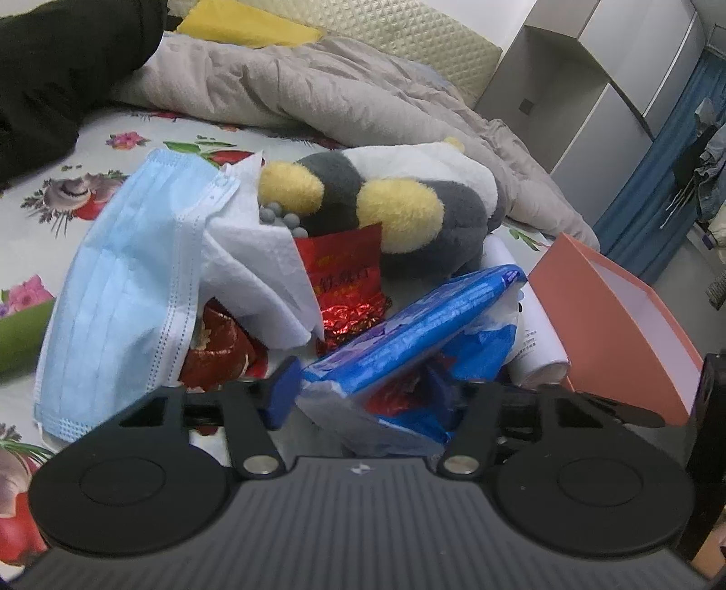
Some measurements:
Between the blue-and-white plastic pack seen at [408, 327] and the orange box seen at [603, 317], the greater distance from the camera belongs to the orange box.
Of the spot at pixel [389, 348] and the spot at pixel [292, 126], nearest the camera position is the spot at pixel [389, 348].
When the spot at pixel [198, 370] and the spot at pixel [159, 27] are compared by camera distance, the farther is the spot at pixel [159, 27].
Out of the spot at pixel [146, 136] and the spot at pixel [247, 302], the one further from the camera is the spot at pixel [146, 136].
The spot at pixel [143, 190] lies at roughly sixteen centimetres from the camera.
